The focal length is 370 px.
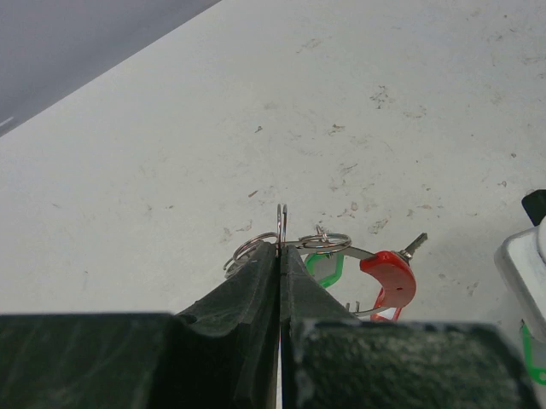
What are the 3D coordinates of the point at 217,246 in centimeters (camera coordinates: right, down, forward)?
(-5.8, 4.4, 39.1)

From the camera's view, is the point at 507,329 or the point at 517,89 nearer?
the point at 507,329

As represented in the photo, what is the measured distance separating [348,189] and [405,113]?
119mm

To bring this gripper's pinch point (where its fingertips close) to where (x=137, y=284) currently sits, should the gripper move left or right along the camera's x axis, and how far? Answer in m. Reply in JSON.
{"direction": "left", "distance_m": 0.144}

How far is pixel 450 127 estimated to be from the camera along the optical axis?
39.6 cm

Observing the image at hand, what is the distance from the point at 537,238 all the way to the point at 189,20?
2.074 ft

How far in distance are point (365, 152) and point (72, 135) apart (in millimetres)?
408

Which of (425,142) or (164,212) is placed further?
(164,212)

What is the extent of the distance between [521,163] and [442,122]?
0.300 ft

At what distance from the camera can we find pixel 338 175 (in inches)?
15.73

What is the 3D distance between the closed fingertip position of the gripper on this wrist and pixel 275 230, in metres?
0.235

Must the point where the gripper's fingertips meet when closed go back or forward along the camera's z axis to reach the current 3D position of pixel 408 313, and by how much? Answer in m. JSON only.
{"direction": "forward", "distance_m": 0.164}

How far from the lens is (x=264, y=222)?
0.392 metres

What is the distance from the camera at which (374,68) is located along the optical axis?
1.526 ft

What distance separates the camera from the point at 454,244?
1.092 ft

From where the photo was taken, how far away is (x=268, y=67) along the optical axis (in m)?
0.511

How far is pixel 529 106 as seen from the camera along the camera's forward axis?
1.262 ft

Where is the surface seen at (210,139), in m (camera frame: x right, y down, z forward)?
(-0.078, -0.082, 0.470)

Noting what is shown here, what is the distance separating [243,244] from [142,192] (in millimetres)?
165

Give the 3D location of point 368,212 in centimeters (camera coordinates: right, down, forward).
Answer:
(9.7, 0.8, 37.0)

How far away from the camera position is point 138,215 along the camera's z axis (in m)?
0.436

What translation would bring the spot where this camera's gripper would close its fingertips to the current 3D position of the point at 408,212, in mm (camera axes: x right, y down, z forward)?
(131, -11, 210)

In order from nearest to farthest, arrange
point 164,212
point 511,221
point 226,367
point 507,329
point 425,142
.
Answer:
point 226,367 < point 507,329 < point 511,221 < point 425,142 < point 164,212

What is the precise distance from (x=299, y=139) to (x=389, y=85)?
0.431ft

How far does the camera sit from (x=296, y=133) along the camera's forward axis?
17.40 inches

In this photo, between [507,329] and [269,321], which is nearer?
[269,321]

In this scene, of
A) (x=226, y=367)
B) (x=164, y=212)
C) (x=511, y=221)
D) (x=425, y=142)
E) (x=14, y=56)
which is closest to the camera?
(x=226, y=367)
